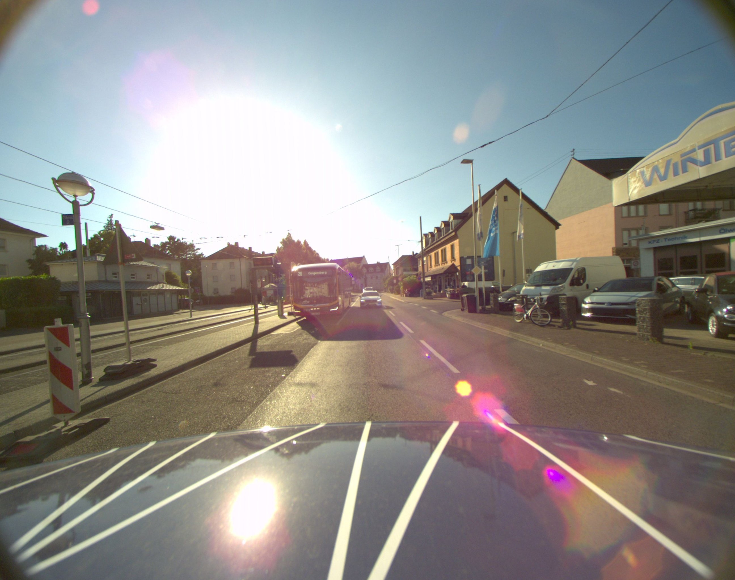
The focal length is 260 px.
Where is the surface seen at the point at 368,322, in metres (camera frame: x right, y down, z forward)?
(-0.03, 1.52, 13.00)

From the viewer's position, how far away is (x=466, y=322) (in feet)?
38.8

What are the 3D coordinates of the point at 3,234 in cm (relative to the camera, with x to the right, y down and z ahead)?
(-4113, -651, 2905)

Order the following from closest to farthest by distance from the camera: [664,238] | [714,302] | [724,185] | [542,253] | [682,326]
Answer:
[714,302], [724,185], [682,326], [664,238], [542,253]

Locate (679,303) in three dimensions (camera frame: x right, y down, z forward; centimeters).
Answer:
(1100, 36, 913)

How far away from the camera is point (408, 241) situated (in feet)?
93.8

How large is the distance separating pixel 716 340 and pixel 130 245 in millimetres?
74501

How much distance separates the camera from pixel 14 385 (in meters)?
5.72

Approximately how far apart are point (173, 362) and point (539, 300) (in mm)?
11233

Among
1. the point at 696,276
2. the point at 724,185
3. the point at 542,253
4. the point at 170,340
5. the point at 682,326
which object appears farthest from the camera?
the point at 542,253

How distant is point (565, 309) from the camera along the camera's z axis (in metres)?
8.22

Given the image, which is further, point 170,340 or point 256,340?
point 170,340

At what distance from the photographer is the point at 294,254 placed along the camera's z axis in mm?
54635

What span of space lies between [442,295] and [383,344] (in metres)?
27.1

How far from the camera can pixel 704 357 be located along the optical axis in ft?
16.9

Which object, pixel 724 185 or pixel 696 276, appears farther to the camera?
pixel 696 276

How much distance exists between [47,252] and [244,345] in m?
41.2

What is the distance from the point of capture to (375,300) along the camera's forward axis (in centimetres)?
2185

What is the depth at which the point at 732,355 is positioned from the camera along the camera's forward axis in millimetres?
5179

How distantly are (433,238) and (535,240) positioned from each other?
47.9ft

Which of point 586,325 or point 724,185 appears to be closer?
point 724,185

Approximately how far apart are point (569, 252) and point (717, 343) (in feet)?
120

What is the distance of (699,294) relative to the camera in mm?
6463
